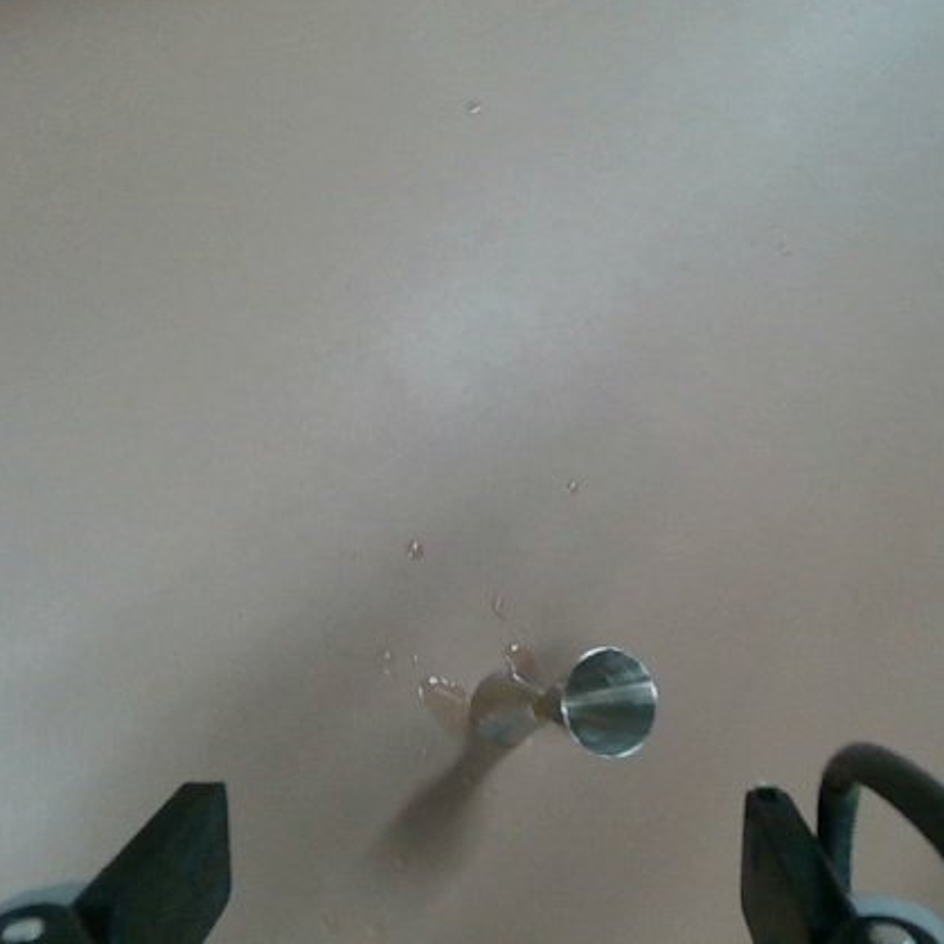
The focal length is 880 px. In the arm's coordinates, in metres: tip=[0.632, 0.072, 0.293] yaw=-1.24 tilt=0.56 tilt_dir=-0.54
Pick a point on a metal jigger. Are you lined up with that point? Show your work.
Metal jigger: pixel (607, 697)
Going straight down, the gripper lands at: (260, 778)
Gap right in the image ≈ 0.137 m
Gap up in the image ≈ 0.034 m
Image right, in the arm's axes = (cos(yaw), sin(yaw)) = (cos(-1.24), sin(-1.24)) = (0.325, -0.946)
Image up, in the arm's axes = (-sin(yaw), cos(yaw)) = (0.946, 0.325)
Move = gap right × image right + gap up × image up = 0.137 × (0.325, -0.946) + 0.034 × (0.946, 0.325) = (0.077, -0.119) m
Goal = tip + move = (0.632, 0.072) + (0.077, -0.119) = (0.709, -0.047) m
Length of the move = √(0.077² + (-0.119)²) = 0.142 m
Lined up (within 0.02 m)? 0.142 ≥ 0.02, so no
